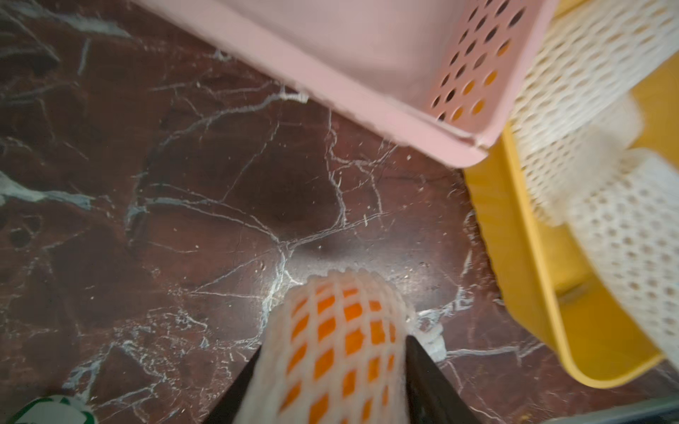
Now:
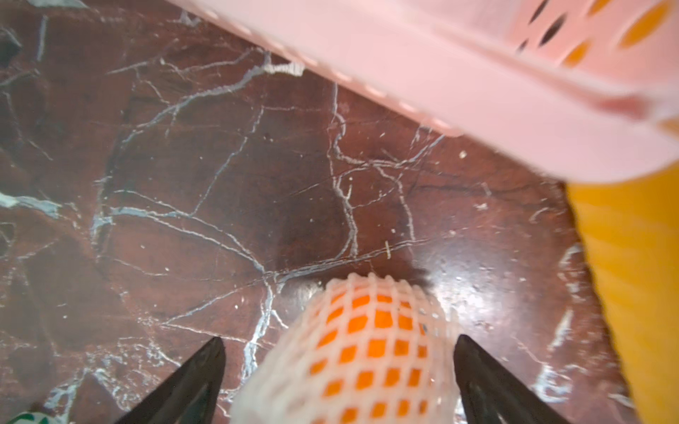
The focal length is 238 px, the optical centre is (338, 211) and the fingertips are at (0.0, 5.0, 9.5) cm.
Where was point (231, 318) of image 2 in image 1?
[252, 280]
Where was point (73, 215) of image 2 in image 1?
[107, 206]
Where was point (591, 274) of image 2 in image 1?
[479, 227]
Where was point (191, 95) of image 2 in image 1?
[222, 111]
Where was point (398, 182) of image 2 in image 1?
[371, 175]
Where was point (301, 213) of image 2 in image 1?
[306, 197]
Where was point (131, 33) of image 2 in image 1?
[171, 61]
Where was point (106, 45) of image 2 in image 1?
[148, 68]
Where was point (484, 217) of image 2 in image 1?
[422, 196]
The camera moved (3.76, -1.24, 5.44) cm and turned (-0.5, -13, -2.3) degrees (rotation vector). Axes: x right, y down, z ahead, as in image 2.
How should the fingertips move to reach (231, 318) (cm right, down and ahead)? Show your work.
Match in image 1: (252, 280)
Lens distortion: small
Without the rotation = (252, 280) rotated by (0.5, 13, 2.3) degrees = (307, 272)
Shift in x = 307 - 231 = 76 px
Pixels from centre = 307 - 338 = -31 px
Depth = (focal length × move right - pixels from centre × move ahead) / shift = (238 × 3.76 - (-31) × 5.44) / 76 = (894.88 - (-168.64)) / 76 = 1063.52 / 76 = 14.0 cm
Right of the camera ≈ -6.3 cm
Down from the camera ≈ 5.9 cm
From the fingertips = (right, down, depth) - fingertips = (-6.3, 5.9, 14.0) - (0.0, 5.0, 9.5) = (-6.3, 0.9, 4.5) cm
Would closing now pinch that exact spot? no
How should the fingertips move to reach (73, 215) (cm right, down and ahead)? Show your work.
Match in image 1: (107, 206)
Lens distortion: small
Without the rotation = (107, 206) rotated by (0.5, 13, 2.3) degrees = (194, 198)
Shift in x = 194 - 73 = 121 px
Pixels from centre = 194 - 338 = -144 px
Depth = (focal length × move right - pixels from centre × move ahead) / shift = (238 × 3.76 - (-144) × 5.44) / 121 = (894.88 - (-783.36)) / 121 = 1678.24 / 121 = 13.9 cm
Right of the camera = (x - centre x) × depth / focal length = (73 - 338) × 13.9 / 238 = -15.5 cm
Down from the camera = (y - centre y) × depth / focal length = (215 - 211) × 13.9 / 238 = 0.2 cm
From the fingertips = (right, down, depth) - fingertips = (-15.5, 0.2, 13.9) - (0.0, 5.0, 9.5) = (-15.5, -4.8, 4.4) cm
Would closing now pinch that exact spot? no
